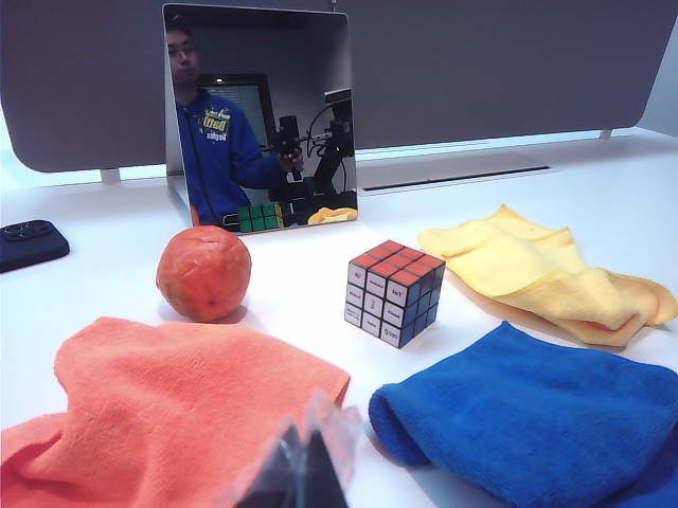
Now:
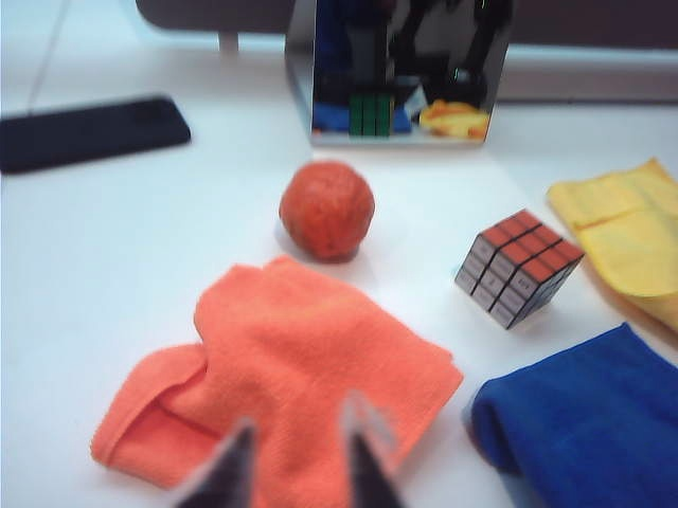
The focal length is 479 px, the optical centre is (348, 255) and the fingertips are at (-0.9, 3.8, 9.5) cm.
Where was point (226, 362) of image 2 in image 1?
[86, 394]
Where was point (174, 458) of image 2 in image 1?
out of view
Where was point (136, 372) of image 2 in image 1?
out of view
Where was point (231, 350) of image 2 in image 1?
[92, 381]
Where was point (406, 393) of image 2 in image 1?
[293, 400]
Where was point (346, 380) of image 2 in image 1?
[229, 401]
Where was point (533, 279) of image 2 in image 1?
[402, 285]
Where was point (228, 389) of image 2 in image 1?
[90, 423]
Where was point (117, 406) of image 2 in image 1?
out of view
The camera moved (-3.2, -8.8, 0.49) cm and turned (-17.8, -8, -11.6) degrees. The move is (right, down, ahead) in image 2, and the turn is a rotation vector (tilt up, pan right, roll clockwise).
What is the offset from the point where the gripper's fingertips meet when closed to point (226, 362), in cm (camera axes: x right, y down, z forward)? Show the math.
Same point in image 1: (86, 394)
Lens distortion: small
Corrected for the turn = (86, 394) rotated by (17.8, 8, 11.6) degrees = (166, 195)
Shift in y = 195 − 362 = -167 px
Pixels from centre = 195 − 255 = -60 px
Depth = (focal length × move down − pixels from centre × move ahead) / shift = (479 × (-8.8) − (-60) × 0.49) / (-167) = (-4215.2 − (-29.4)) / (-167) = -4185.8 / (-167) = 25.1 cm
Right of the camera = (x − centre x) × depth / focal length = (226 − 348) × 25.1 / 479 = -6.4 cm
Down from the camera = (y − centre y) × depth / focal length = (362 − 255) × 25.1 / 479 = 5.6 cm
From the fingertips = (right, down, depth) − fingertips = (-6.4, 5.6, 25.1) − (-0.9, 3.8, 9.5) = (-5.5, 1.8, 15.6) cm
Between the fingers? no
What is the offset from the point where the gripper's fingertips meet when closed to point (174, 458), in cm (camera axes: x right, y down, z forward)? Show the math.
Same point in image 1: out of view, so can't triangulate
Estimated depth ≈ 25.3 cm
Right of the camera = (x − centre x) × depth / focal length = (174 − 348) × 25.3 / 479 = -9.2 cm
Down from the camera = (y − centre y) × depth / focal length = (458 − 255) × 25.3 / 479 = 10.7 cm
From the fingertips = (right, down, depth) − fingertips = (-9.2, 10.7, 25.3) − (-0.9, 3.8, 9.5) = (-8.3, 6.9, 15.8) cm
Between the fingers? no
